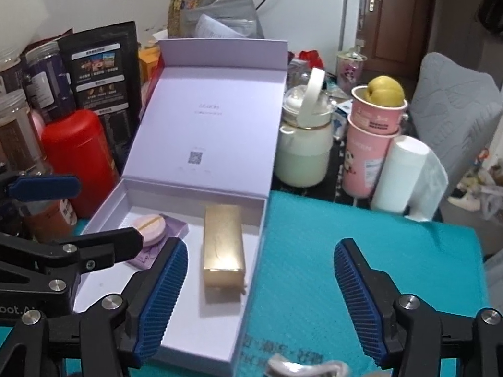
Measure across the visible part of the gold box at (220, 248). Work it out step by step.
True size ≈ 4.4 cm
Edge pixels: (203, 248), (243, 248)
Size in the image = 243 − 203 = 40 px
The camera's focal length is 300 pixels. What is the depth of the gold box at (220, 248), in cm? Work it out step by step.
Depth = focal length × true size / size in the image = 300 × 4.4 / 40 = 33.0 cm
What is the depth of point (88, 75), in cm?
41.2
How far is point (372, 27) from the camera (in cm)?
331.8
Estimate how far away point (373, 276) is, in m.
0.090
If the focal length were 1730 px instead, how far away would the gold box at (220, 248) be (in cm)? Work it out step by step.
Depth = focal length × true size / size in the image = 1730 × 4.4 / 40 = 190.3 cm
